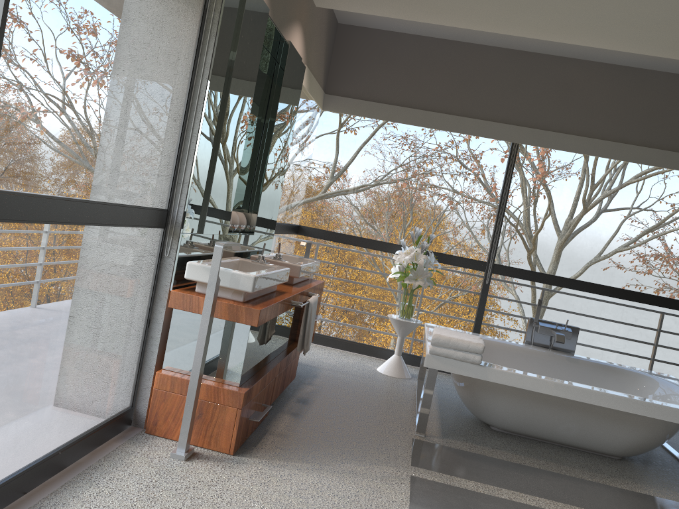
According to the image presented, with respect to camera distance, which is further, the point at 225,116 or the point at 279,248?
the point at 279,248

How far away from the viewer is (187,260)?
2.99m

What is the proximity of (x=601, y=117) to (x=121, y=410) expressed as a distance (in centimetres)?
475

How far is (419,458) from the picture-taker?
320 centimetres

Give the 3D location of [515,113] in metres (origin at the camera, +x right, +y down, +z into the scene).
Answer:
(1.58, -1.22, 5.27)

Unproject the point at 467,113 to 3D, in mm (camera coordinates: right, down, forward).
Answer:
(1164, -1225, 5333)

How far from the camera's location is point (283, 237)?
26.7ft

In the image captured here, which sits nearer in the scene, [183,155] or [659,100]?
[183,155]

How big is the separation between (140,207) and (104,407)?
2.90 m

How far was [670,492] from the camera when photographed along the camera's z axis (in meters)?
3.43

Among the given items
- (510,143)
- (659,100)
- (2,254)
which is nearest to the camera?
(659,100)

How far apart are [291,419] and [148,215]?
1.50m

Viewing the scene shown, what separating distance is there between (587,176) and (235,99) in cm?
1533

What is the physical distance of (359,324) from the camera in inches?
2218

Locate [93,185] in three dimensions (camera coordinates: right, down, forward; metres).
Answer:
(-2.25, -0.58, 5.36)

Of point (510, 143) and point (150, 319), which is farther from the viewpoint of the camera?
point (510, 143)

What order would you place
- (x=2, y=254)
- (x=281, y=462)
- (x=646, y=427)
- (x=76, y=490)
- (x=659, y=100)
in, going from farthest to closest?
(x=2, y=254) → (x=659, y=100) → (x=646, y=427) → (x=281, y=462) → (x=76, y=490)

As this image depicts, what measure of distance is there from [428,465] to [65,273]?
3092cm

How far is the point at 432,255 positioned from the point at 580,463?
1.98 metres

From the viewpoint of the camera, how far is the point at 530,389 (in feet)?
11.4

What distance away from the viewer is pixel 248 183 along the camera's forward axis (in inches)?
158

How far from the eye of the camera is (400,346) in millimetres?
5009

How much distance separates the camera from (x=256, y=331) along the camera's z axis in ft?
9.68
